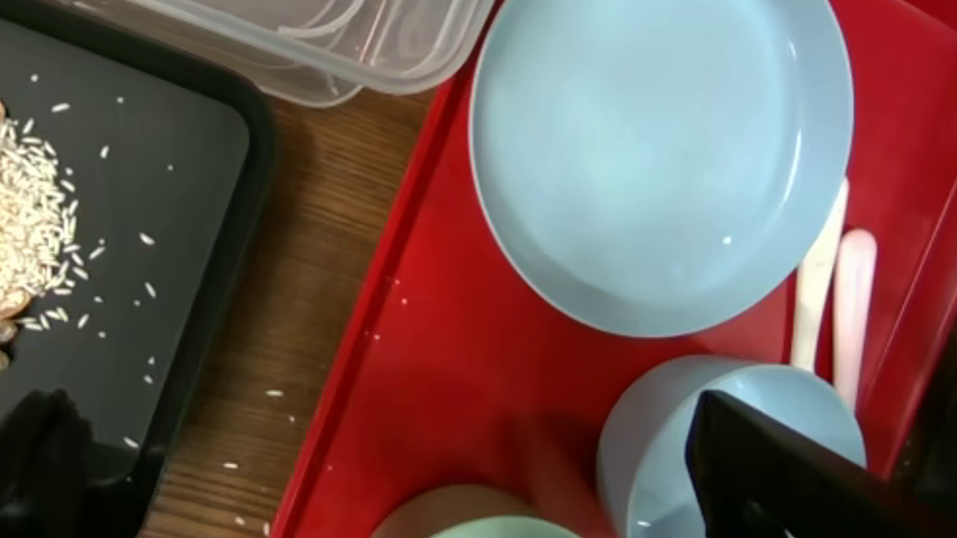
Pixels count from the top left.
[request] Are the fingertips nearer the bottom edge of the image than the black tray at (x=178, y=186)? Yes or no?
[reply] Yes.
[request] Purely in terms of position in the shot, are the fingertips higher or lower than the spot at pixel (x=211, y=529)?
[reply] In the shot, the fingertips appear higher than the spot at pixel (x=211, y=529).
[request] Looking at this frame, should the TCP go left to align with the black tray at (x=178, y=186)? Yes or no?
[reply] yes
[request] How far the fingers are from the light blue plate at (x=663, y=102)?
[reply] 243 millimeters in a straight line.
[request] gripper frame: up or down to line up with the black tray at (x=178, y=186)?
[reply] It's down in the gripper's frame.
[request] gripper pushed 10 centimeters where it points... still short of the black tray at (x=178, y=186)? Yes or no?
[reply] yes
